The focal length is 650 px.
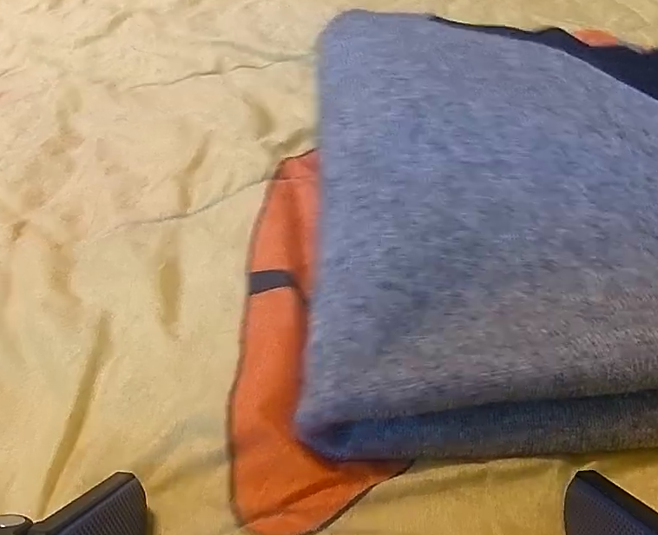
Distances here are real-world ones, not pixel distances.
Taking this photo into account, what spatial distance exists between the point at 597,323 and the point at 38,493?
150mm

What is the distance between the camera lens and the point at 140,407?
16.7cm

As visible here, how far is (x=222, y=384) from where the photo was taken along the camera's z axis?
0.564 feet

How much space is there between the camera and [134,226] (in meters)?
0.231

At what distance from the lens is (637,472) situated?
0.484 feet

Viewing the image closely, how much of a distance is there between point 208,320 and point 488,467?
0.092 m

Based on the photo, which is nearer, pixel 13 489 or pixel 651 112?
pixel 13 489

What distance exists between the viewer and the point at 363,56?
0.831 feet

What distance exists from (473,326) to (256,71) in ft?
0.777

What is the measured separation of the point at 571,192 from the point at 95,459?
16.2 centimetres

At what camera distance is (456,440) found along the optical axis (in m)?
0.149

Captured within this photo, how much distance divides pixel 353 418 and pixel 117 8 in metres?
0.417

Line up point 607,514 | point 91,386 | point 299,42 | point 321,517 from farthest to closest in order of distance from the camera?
point 299,42
point 91,386
point 321,517
point 607,514

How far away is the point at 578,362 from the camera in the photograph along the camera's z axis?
5.79 inches

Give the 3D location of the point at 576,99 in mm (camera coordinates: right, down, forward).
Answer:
(94, -66, 232)

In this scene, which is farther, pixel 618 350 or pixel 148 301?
pixel 148 301

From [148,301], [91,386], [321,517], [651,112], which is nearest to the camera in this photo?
[321,517]

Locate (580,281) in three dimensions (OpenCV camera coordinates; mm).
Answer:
(72, 3, 178)

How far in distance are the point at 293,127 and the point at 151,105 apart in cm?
8.0

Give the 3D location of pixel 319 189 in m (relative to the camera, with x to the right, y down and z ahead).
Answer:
(-0.003, -0.024, 0.199)

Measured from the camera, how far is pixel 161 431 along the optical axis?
0.527 feet

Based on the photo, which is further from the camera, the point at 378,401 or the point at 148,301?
the point at 148,301

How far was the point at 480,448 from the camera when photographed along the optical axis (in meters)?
0.150
